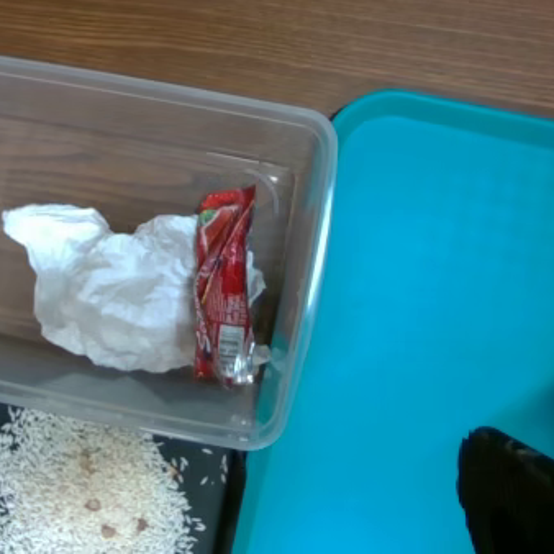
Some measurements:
**Question:** Compute the distance from the fingertips to the red wrapper @ (227, 208). In inches, please. Answer in a sentence.
**Answer:** That's about 10.7 inches.

